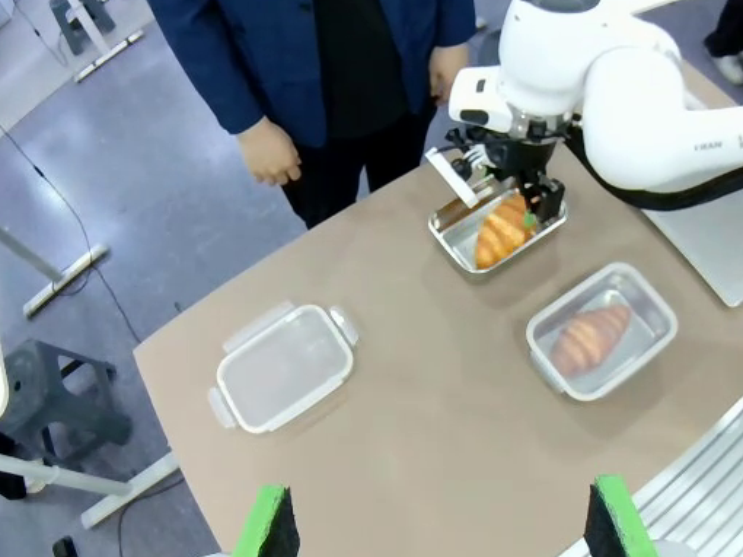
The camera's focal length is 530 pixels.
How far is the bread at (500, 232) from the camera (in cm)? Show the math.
Actual span ≈ 6.5 cm
Edge pixels: (485, 217), (518, 250)
Span in the image = √((518 - 485)² + (250 - 217)²) = 47 px
Distance = focal length × actual span / span in the image = 530 × 6.5 / 47 = 73.3 cm
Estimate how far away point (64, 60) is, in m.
2.437
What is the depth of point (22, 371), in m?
1.218
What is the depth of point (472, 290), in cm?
75.8
